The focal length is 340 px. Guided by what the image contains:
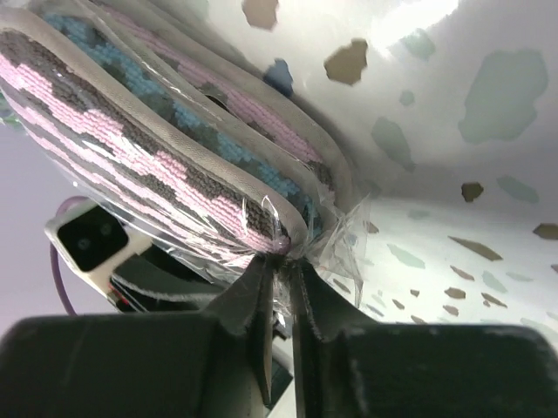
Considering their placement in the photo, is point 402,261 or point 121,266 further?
point 121,266

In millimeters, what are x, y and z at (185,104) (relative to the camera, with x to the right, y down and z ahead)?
(-34, -37, 115)

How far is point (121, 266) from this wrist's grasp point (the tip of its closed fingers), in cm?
14.1

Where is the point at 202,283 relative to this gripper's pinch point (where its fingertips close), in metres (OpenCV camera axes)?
(-0.050, 0.025, 0.064)

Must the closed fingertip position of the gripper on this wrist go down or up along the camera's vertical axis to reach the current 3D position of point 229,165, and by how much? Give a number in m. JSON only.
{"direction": "up", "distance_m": 0.034}

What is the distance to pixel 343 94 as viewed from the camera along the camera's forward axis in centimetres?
10.7

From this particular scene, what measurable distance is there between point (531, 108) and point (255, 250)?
3.60 inches

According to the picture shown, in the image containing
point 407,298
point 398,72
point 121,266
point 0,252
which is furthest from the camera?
point 0,252

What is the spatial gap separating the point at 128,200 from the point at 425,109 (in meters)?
0.118

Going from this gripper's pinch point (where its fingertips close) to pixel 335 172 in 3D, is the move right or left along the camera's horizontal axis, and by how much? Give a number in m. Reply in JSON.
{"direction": "right", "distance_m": 0.020}

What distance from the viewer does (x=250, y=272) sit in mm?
111

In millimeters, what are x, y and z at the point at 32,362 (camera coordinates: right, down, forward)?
(-23, 13, 31)

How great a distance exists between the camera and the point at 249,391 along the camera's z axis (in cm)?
6.2

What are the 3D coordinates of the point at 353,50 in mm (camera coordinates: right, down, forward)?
(18, -44, 92)

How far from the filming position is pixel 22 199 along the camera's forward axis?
26.06 inches

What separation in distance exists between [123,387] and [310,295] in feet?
0.213

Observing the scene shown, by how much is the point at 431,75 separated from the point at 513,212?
49 millimetres

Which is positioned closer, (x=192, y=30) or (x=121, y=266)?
(x=192, y=30)

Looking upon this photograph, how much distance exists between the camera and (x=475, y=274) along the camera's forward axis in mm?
140

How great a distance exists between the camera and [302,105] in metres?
0.125

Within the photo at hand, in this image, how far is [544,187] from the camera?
0.087 metres

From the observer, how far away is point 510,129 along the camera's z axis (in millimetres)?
81

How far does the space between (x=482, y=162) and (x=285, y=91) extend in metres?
0.070

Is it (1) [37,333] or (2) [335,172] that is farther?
(2) [335,172]

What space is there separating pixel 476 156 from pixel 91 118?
4.70 inches

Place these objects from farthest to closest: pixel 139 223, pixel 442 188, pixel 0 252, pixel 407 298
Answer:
pixel 0 252 > pixel 407 298 > pixel 139 223 > pixel 442 188

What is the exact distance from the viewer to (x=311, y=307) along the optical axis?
82 mm
